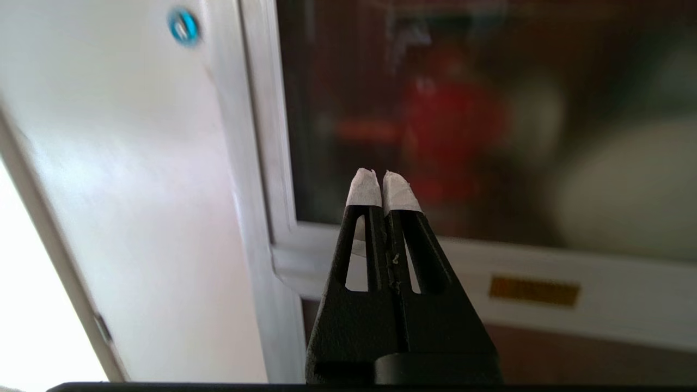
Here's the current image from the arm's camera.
So how far away from us is the surface at [170, 56] in this picture? Answer: 58.7 centimetres
Depth of the surface at [332, 122] from the viewer? Answer: 37.0 centimetres
the depth at the surface at [90, 172]? Answer: 73.9 centimetres
Which is the closer of the two, the surface at [47, 218] or the surface at [294, 132]? Answer: the surface at [294, 132]
The surface at [635, 247] is how far from the camera? Answer: 36.4 centimetres
Where along the depth axis is the surface at [554, 326], counting from the camera? Answer: 41.1 centimetres
